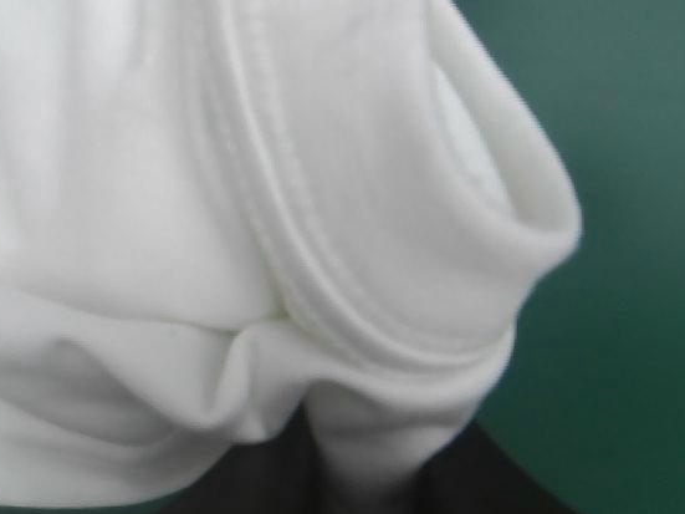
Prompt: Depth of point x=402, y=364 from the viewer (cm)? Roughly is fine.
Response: It's 9 cm away.

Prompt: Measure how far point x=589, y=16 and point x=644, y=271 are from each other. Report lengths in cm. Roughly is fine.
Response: 6 cm or so.

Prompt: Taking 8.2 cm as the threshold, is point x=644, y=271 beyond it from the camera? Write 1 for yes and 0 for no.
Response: 1

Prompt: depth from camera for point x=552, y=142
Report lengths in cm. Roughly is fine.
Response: Maybe 12 cm.

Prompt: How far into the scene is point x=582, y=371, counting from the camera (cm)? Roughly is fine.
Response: Around 15 cm.

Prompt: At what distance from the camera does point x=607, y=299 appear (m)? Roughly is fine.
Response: Around 0.14 m.

